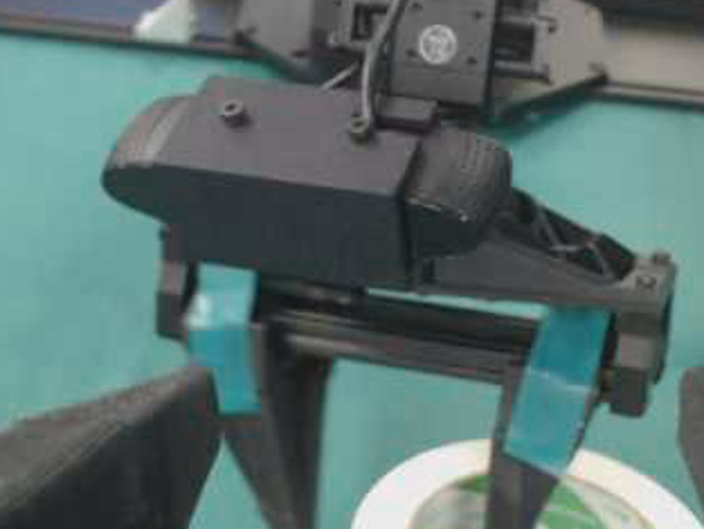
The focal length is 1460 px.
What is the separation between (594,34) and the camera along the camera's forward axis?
0.802 meters

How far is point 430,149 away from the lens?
0.316 m

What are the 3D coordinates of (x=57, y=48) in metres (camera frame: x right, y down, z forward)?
(-0.149, -0.109, 0.767)

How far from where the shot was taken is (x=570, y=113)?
2.471ft

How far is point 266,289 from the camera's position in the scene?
362 mm

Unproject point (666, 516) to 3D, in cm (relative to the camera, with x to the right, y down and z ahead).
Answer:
(8.8, 7.1, 40.3)

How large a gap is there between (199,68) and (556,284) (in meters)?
0.460

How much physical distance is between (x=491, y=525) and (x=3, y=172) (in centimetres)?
35.2

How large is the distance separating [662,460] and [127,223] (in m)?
0.249

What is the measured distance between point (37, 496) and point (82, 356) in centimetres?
44.0

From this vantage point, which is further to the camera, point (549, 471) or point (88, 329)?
point (88, 329)

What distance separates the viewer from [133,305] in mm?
574

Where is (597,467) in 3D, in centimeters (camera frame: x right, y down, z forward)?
(7.2, 5.9, 42.3)

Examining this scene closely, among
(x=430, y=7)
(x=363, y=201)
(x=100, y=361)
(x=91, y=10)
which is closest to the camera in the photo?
(x=363, y=201)

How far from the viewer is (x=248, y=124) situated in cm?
32.2

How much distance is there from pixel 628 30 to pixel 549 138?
16.3 centimetres

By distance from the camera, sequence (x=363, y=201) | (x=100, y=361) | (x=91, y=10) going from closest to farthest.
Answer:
(x=363, y=201) → (x=100, y=361) → (x=91, y=10)

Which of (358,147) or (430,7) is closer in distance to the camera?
(358,147)

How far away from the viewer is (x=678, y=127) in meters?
0.751

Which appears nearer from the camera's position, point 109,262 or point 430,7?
point 430,7

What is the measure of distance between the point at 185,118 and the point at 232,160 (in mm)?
18

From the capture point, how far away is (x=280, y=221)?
32.2 cm

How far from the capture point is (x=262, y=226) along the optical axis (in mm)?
325
